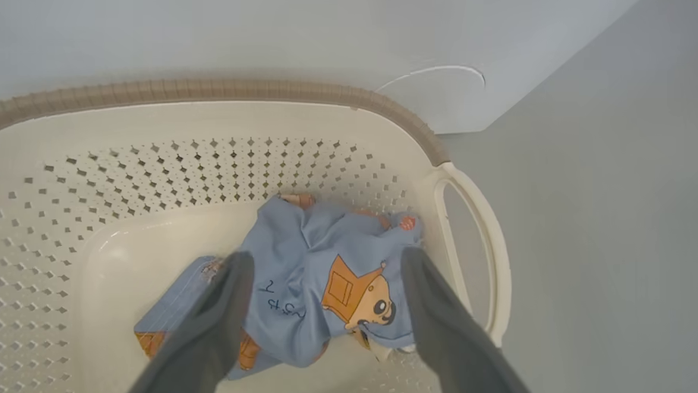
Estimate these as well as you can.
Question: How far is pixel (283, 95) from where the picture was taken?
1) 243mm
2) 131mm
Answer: 1) 243mm

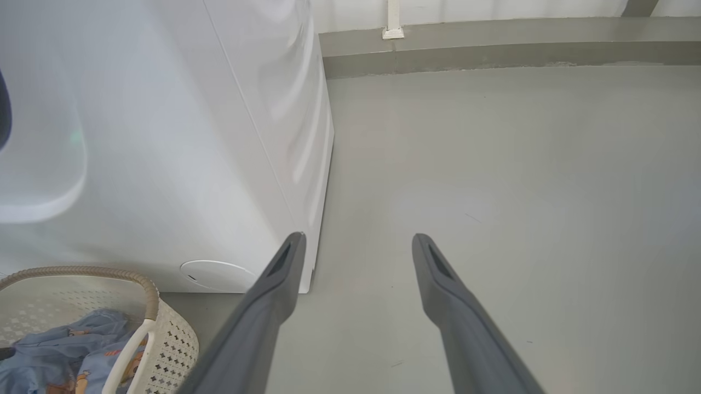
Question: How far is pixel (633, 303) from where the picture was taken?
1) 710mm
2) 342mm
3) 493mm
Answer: 2) 342mm

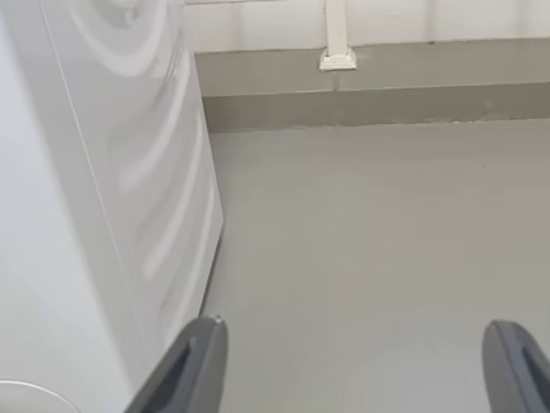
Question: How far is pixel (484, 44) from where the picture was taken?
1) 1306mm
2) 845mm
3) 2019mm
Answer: 1) 1306mm

